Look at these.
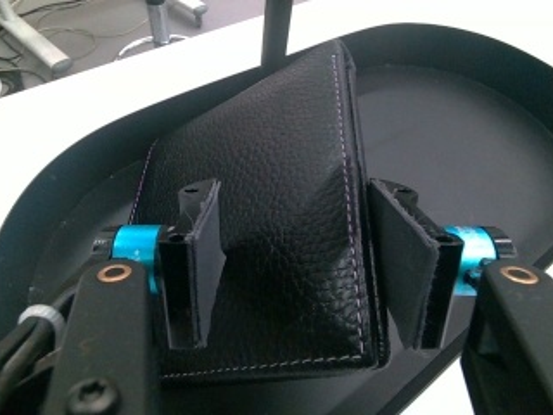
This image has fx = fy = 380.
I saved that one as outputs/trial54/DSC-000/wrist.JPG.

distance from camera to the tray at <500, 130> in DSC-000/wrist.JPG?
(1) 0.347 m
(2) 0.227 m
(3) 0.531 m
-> 2
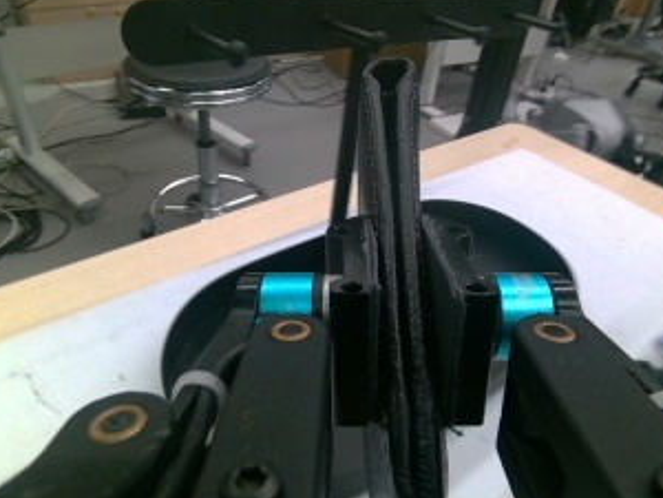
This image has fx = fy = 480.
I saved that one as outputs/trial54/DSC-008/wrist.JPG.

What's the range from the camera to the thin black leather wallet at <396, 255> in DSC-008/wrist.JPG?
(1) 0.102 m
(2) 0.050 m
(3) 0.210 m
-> 1
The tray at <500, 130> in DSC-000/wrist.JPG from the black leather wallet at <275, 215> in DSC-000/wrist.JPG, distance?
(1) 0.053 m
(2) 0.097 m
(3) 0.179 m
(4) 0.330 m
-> 3
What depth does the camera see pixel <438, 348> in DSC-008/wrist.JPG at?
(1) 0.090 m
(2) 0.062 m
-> 1
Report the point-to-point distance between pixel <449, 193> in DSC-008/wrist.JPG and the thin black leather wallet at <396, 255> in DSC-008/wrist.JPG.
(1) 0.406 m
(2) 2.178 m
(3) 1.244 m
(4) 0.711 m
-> 1
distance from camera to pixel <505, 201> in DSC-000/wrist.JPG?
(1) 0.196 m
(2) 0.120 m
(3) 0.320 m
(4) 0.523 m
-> 1
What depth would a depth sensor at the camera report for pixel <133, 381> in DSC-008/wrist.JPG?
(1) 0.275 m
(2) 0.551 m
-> 1
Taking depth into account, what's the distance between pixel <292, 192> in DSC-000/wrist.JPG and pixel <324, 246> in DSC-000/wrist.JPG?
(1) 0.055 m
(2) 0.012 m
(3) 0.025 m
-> 3
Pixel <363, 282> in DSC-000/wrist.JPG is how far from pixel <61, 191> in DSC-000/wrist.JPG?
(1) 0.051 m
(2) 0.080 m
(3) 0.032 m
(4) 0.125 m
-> 4
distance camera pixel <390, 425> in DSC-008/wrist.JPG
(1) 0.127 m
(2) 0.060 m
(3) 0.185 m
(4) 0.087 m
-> 4
